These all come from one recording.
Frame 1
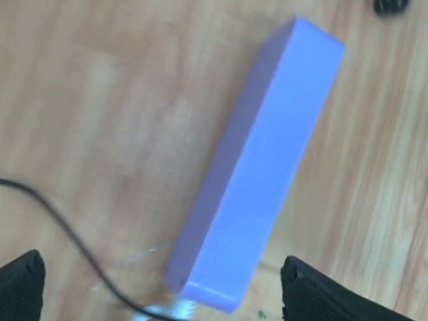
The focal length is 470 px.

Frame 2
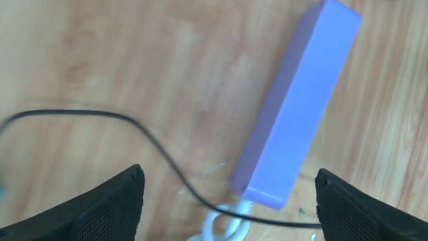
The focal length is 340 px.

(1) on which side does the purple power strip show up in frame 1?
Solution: right
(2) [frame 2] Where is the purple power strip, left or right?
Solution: right
